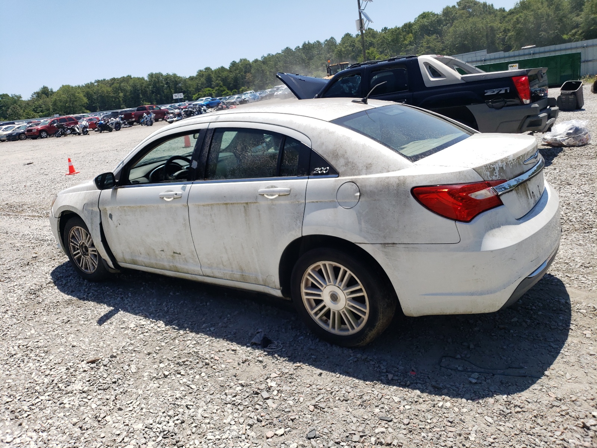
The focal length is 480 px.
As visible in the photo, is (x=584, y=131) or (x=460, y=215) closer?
(x=460, y=215)

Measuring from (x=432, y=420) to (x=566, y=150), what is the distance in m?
8.03

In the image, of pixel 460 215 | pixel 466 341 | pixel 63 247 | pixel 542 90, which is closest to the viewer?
pixel 460 215

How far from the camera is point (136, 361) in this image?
3.64 m

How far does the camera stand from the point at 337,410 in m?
2.82

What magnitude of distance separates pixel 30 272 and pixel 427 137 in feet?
16.9

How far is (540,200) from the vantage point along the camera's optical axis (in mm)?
3281

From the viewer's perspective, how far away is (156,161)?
15.9 ft

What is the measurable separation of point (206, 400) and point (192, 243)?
1.42 meters

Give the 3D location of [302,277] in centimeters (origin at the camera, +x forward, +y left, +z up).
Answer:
(341, -3, -39)

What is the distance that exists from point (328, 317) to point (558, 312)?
5.51 ft

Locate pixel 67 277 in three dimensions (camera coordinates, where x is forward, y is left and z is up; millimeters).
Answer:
(5652, 2744, -641)

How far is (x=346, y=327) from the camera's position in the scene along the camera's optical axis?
3393 mm

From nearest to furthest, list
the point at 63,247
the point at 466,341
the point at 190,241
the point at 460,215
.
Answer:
1. the point at 460,215
2. the point at 466,341
3. the point at 190,241
4. the point at 63,247

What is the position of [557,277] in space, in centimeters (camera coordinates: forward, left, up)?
(402, -219, -46)

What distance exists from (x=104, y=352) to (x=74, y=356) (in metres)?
0.24

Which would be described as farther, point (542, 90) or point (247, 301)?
point (542, 90)

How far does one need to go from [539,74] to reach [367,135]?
21.2ft

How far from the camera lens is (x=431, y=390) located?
287 centimetres

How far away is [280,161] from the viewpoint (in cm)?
352

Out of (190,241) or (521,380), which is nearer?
(521,380)

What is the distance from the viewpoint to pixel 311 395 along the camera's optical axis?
9.82 ft

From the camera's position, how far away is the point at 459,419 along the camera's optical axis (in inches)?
102
